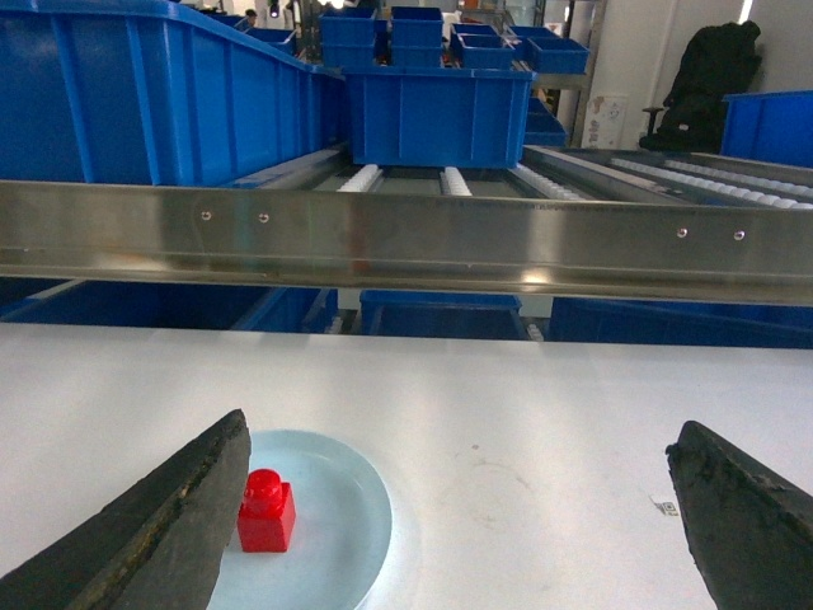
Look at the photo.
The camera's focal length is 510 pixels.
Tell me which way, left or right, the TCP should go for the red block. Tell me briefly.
Left, judging by the image.
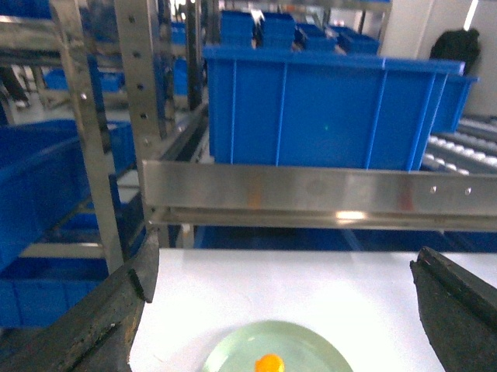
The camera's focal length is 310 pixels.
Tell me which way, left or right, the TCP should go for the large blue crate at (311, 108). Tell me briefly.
Right, judging by the image.
